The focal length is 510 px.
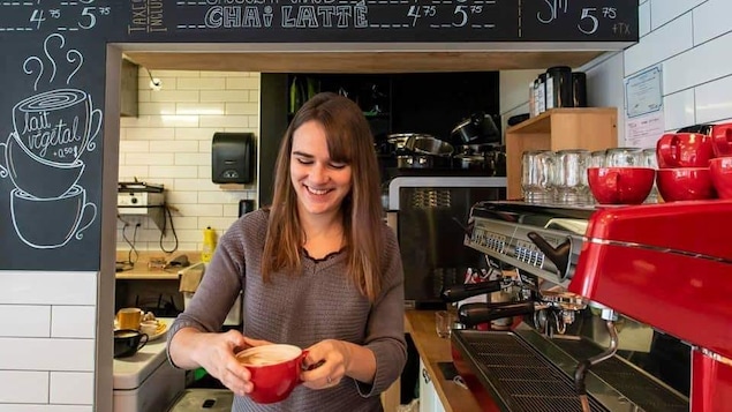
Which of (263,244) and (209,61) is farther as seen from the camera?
(209,61)

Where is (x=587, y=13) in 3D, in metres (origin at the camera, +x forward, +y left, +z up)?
(1.66, -0.72, 0.62)

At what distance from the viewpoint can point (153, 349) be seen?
84.8 inches

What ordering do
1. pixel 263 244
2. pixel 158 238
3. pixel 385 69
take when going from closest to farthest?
pixel 263 244, pixel 385 69, pixel 158 238

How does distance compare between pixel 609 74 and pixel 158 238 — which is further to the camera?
pixel 158 238

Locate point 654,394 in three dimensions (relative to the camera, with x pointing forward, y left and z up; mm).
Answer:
(1149, -648, -422)

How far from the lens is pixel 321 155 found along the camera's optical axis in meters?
0.96

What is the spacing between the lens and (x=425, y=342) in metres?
1.91

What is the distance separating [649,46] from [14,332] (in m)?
2.24

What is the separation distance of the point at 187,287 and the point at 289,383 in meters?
2.90

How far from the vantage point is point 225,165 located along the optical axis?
3770 millimetres

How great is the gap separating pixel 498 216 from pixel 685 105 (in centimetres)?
66

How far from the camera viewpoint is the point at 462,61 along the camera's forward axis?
6.22 feet

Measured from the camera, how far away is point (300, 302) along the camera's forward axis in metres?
1.01

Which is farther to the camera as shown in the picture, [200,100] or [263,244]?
[200,100]

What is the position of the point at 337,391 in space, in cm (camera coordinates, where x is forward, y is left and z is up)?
(103, 6, -37)

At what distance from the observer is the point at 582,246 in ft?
2.18

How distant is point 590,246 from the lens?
25.4 inches

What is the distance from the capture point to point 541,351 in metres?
1.50

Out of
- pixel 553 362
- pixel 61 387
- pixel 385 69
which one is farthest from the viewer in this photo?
pixel 385 69

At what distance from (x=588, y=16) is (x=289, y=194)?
1.21 m

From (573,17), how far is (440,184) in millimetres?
879
